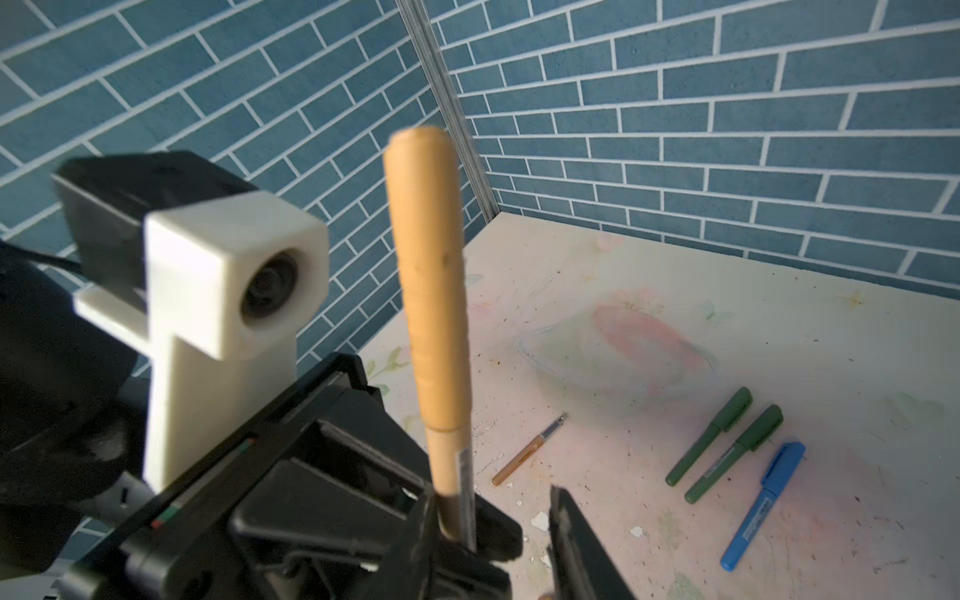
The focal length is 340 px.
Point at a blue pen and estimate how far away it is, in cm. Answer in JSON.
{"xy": [788, 457], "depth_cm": 33.3}
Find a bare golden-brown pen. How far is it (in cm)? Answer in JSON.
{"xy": [548, 432], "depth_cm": 44.1}
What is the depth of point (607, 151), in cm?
55.7
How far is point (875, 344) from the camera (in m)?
0.376
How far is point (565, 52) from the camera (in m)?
0.496
